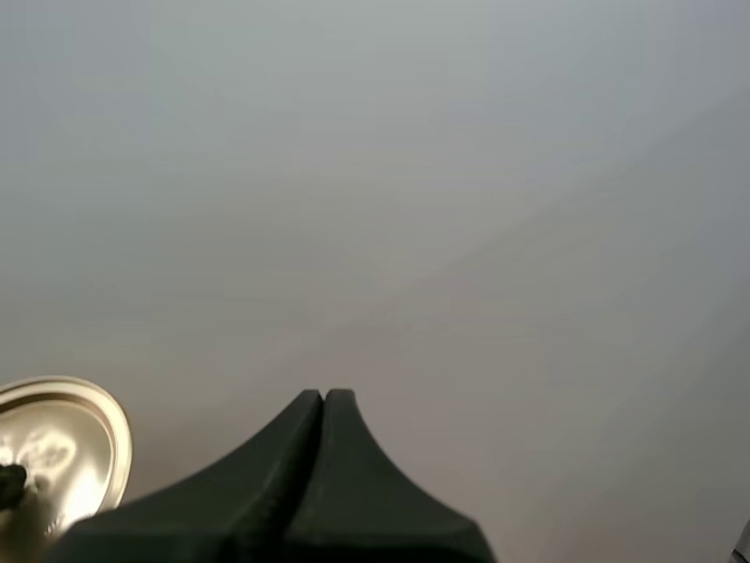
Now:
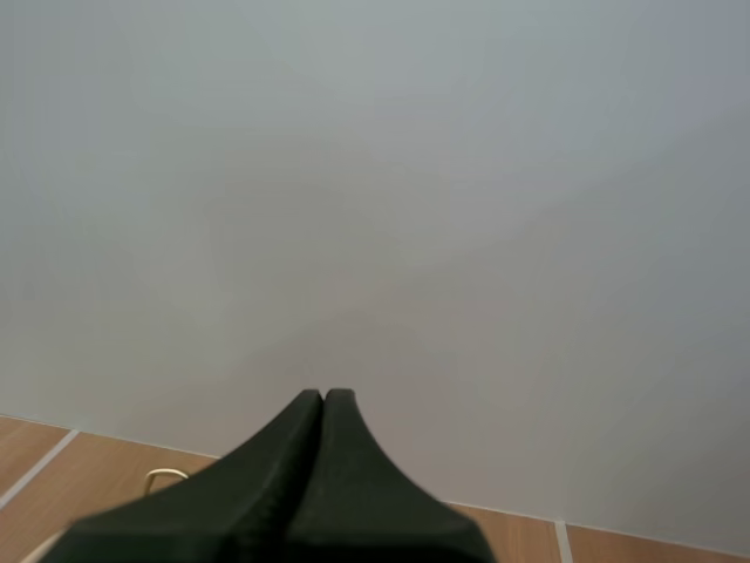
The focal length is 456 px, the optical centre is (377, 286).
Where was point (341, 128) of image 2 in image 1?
[249, 203]
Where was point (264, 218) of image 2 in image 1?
[176, 292]
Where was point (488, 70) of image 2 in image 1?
[382, 150]
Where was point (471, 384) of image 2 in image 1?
[395, 441]
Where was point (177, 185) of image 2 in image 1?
[82, 263]
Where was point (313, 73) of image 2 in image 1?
[219, 154]
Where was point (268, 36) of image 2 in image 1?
[173, 121]
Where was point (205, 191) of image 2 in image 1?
[113, 268]
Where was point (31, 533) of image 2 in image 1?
out of view
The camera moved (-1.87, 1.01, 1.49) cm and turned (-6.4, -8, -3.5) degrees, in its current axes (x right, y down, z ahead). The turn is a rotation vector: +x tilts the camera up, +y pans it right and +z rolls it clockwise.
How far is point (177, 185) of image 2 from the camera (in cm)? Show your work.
In image 1: (82, 263)
Lens distortion: small
Corrected for the turn = (82, 263) rotated by (6.4, 8, 3.5) degrees = (165, 200)
Disparity in y = 200 − 185 = 15 px
Pixels from centre = 200 − 286 = -86 px
Depth = (focal length × move down − pixels from centre × move ahead) ÷ disparity = (456 × 1.01 − (-86) × 1.49) ÷ 15 = (460.56 − (-128.14)) ÷ 15 = 588.7 ÷ 15 = 39.2 cm
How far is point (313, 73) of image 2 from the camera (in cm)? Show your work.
In image 1: (219, 154)
Lens distortion: small
Corrected for the turn = (219, 154) rotated by (6.4, 8, 3.5) degrees = (292, 95)
Disparity in y = 95 − 73 = 22 px
Pixels from centre = 95 − 286 = -191 px
Depth = (focal length × move down − pixels from centre × move ahead) ÷ disparity = (456 × 1.01 − (-191) × 1.49) ÷ 22 = (460.56 − (-284.59)) ÷ 22 = 745.15 ÷ 22 = 33.9 cm
